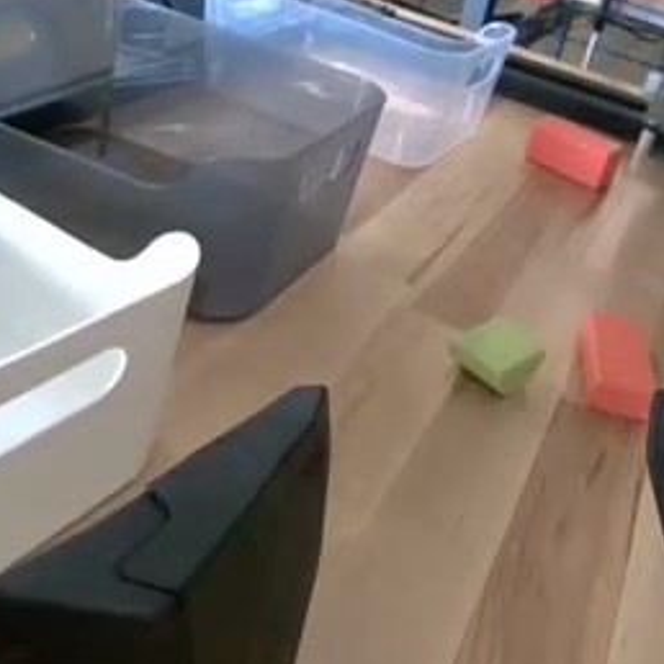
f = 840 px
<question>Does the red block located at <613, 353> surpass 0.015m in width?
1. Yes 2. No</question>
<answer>1</answer>
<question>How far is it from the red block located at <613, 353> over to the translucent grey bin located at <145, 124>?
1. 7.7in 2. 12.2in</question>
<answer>2</answer>
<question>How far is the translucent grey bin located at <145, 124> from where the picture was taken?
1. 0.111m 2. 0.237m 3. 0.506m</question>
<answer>3</answer>
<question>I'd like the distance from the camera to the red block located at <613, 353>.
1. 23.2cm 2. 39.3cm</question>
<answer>2</answer>
